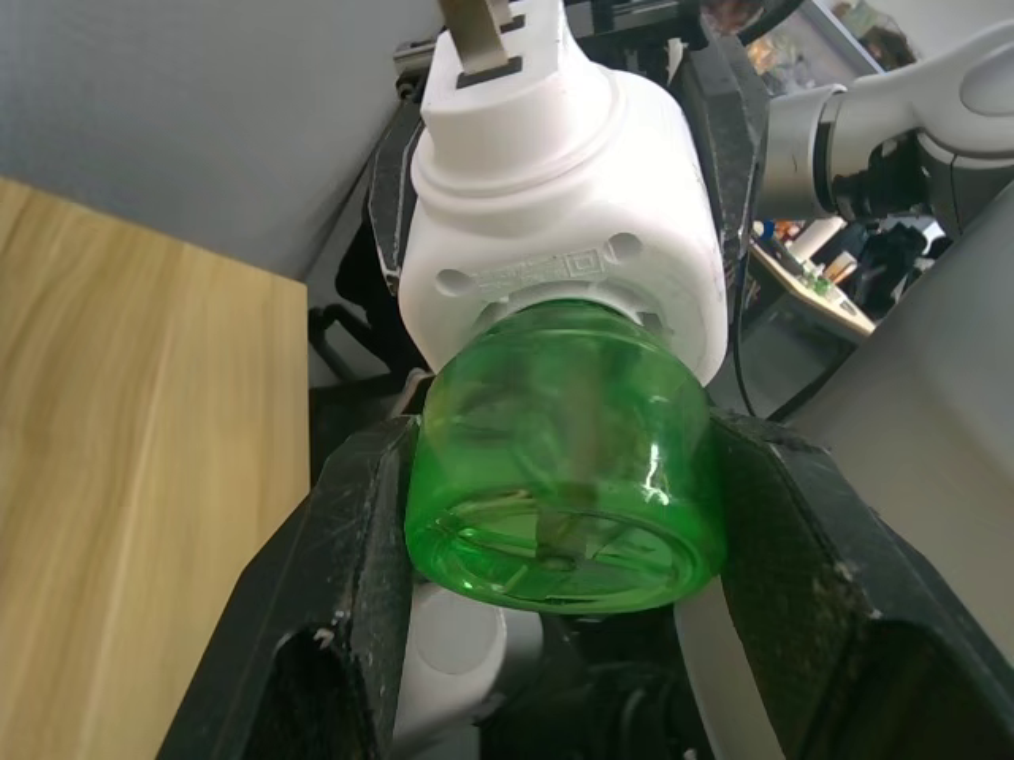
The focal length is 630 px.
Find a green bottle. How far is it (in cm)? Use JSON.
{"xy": [564, 494], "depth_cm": 7.5}
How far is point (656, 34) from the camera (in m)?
0.13
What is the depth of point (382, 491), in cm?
7.2
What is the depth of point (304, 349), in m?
0.50
